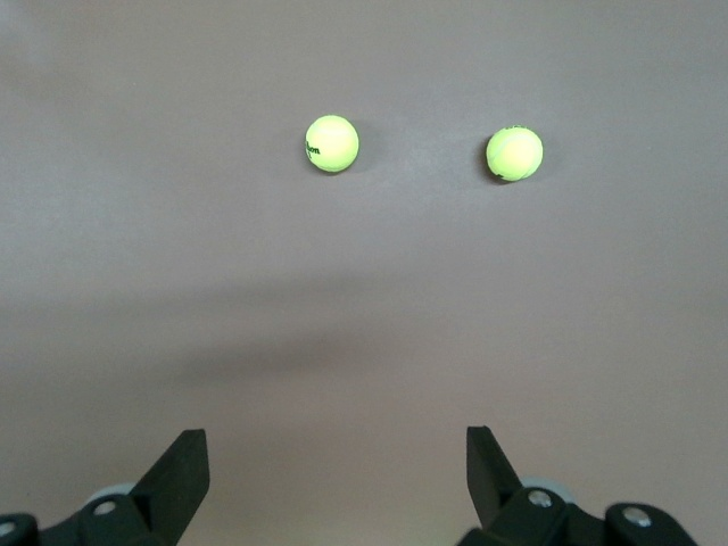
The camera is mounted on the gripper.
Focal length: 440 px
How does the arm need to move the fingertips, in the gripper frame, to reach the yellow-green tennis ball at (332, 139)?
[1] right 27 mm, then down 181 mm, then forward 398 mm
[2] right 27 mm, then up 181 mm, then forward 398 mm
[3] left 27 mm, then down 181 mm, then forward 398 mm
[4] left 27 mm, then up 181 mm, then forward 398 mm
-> 4
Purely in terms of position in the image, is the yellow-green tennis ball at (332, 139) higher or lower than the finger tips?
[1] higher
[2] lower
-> 1
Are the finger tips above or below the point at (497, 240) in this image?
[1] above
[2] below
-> 2
